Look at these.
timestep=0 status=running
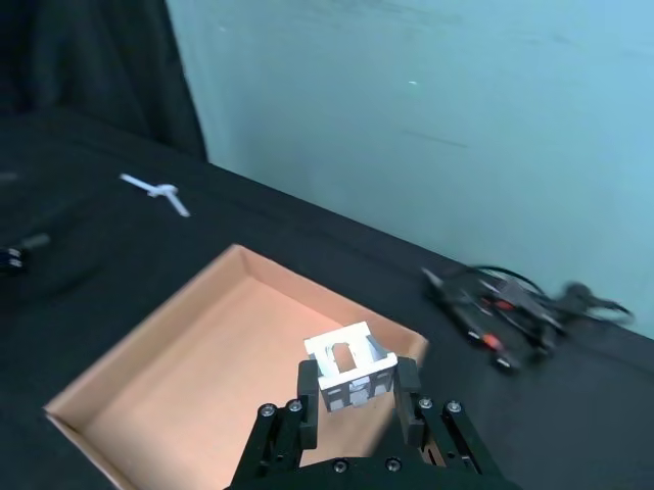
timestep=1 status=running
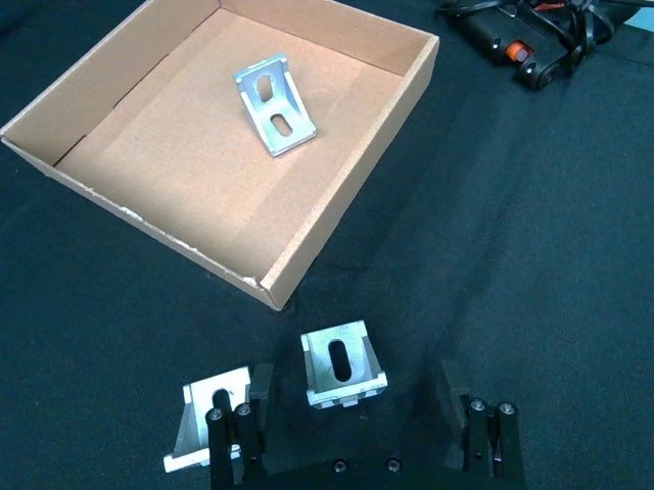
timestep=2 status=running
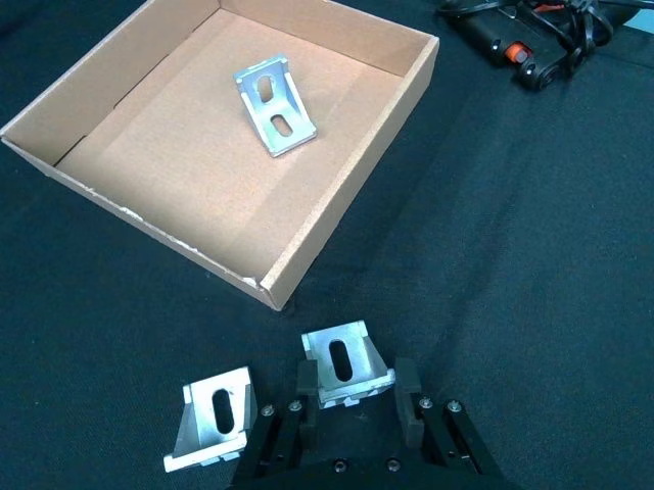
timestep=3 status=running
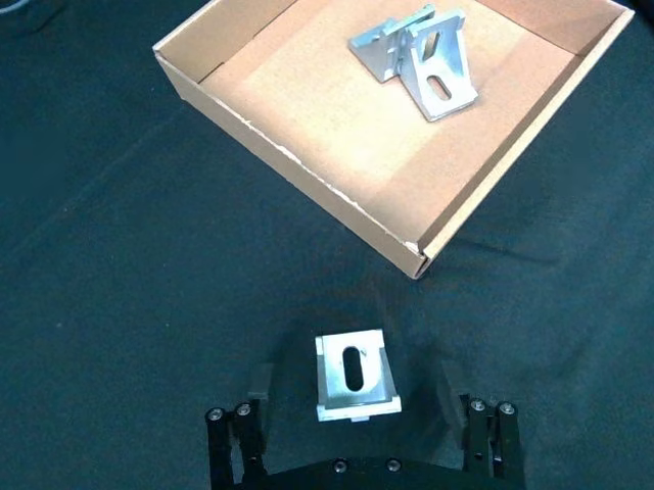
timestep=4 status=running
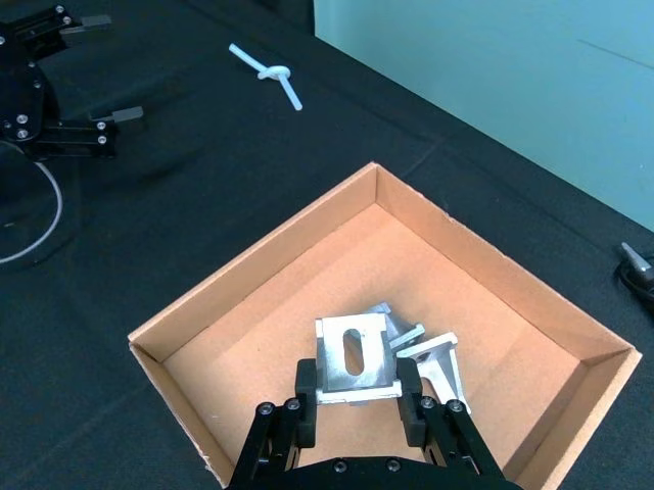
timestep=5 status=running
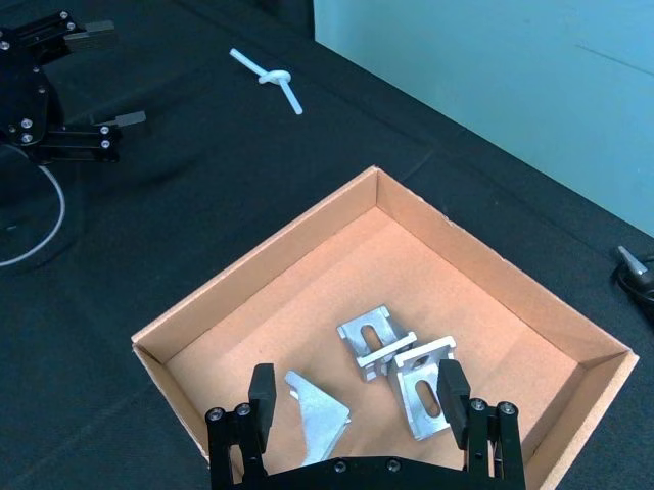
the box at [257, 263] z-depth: 26.4 centimetres
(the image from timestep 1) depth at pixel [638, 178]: 25.6 centimetres
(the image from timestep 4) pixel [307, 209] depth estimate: 27.3 centimetres
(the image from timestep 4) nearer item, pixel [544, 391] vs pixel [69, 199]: pixel [544, 391]
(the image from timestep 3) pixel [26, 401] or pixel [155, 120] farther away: pixel [155, 120]
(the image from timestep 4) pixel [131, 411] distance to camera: 24.2 centimetres
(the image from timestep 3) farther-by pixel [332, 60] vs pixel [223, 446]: 15.0 centimetres
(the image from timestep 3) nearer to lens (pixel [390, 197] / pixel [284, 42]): pixel [390, 197]
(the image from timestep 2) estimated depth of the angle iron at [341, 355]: 21.7 centimetres
